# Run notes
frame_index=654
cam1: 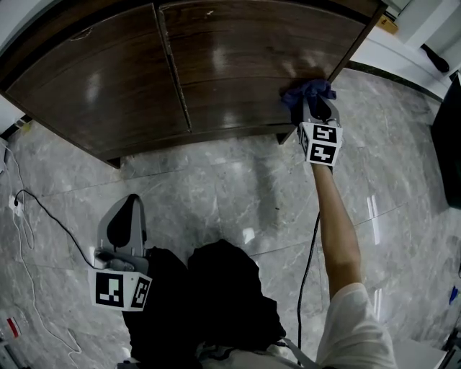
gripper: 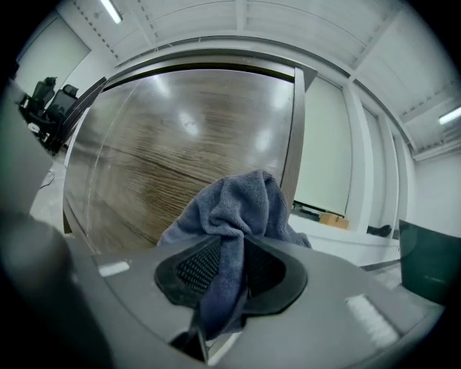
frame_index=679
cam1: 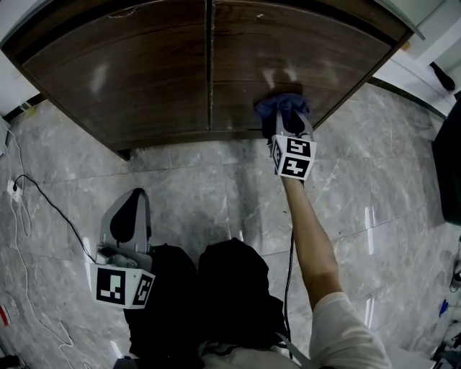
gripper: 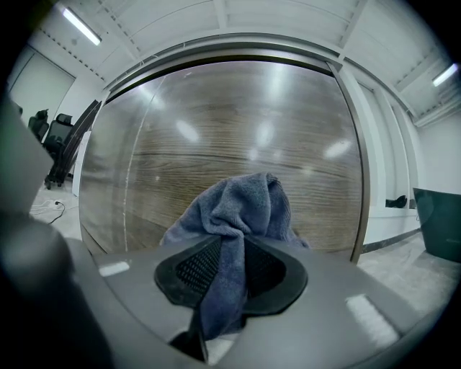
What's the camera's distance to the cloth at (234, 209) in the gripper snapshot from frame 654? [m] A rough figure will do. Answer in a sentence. The cloth at (234, 209) in the gripper snapshot from frame 654 appears at a camera distance of 0.10m.
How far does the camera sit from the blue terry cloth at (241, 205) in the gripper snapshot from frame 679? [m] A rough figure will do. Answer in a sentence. The blue terry cloth at (241, 205) in the gripper snapshot from frame 679 is at a depth of 0.10m.
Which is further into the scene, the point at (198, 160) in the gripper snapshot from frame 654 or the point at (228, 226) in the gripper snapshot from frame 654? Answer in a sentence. Of the point at (198, 160) in the gripper snapshot from frame 654 and the point at (228, 226) in the gripper snapshot from frame 654, the one sitting further away is the point at (198, 160) in the gripper snapshot from frame 654.
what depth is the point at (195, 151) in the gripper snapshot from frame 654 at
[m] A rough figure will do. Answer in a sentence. The point at (195, 151) in the gripper snapshot from frame 654 has a depth from the camera of 0.13m.
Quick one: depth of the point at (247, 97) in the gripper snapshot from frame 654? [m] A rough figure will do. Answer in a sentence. The distance between the camera and the point at (247, 97) in the gripper snapshot from frame 654 comes out to 0.13m.
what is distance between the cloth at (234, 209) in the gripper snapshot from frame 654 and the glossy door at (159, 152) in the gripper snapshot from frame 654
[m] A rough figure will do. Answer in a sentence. The Euclidean distance from the cloth at (234, 209) in the gripper snapshot from frame 654 to the glossy door at (159, 152) in the gripper snapshot from frame 654 measures 0.13m.
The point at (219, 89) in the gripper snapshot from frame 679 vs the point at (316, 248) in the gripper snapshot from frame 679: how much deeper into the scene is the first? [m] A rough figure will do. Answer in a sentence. Taking the point at (316, 248) in the gripper snapshot from frame 679 as the reference, the point at (219, 89) in the gripper snapshot from frame 679 is farther away by 0.04m.
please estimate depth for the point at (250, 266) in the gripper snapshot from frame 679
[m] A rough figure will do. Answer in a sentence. The point at (250, 266) in the gripper snapshot from frame 679 is at a depth of 0.08m.
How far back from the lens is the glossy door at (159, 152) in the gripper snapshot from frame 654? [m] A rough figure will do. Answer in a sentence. From the lens, the glossy door at (159, 152) in the gripper snapshot from frame 654 is about 0.13m away.
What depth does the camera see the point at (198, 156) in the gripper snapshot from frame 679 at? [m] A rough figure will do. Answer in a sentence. Relative to the camera, the point at (198, 156) in the gripper snapshot from frame 679 sits at a depth of 0.13m.
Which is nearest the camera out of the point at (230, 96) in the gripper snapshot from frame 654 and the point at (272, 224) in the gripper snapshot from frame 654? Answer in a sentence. The nearer to the camera, of the point at (230, 96) in the gripper snapshot from frame 654 and the point at (272, 224) in the gripper snapshot from frame 654, is the point at (272, 224) in the gripper snapshot from frame 654.
